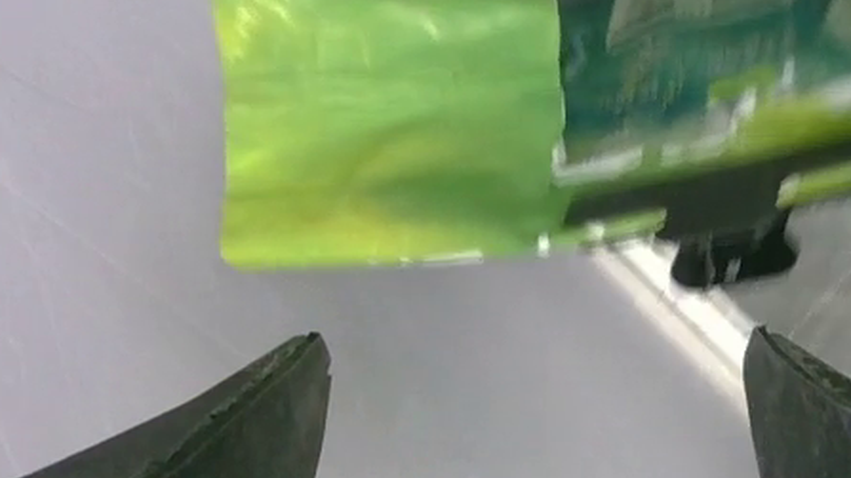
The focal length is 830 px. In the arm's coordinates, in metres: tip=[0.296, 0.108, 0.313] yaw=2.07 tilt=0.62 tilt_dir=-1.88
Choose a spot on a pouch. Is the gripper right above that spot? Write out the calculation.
Pouch: pixel (492, 111)
Going straight down, the gripper lands at: (723, 148)
Error right in the image: about -0.085 m
Error up in the image: about -0.001 m
Image right, in the arm's axes = (cos(yaw), sin(yaw)) = (cos(2.07), sin(2.07)) = (-0.479, 0.878)
Image up, in the arm's axes = (-sin(yaw), cos(yaw)) = (-0.878, -0.479)
Move = error right * image right + error up * image up = -0.085 * (-0.479, 0.878) + (-0.001) * (-0.878, -0.479) = (0.042, -0.074) m
New position = tip + move = (0.296, 0.108) + (0.042, -0.074) = (0.338, 0.034) m
Length of the move = sqrt(0.042^2 + (-0.074)^2) = 0.085 m
Lined up (within 0.02 m)? 0.085 >= 0.02, so no
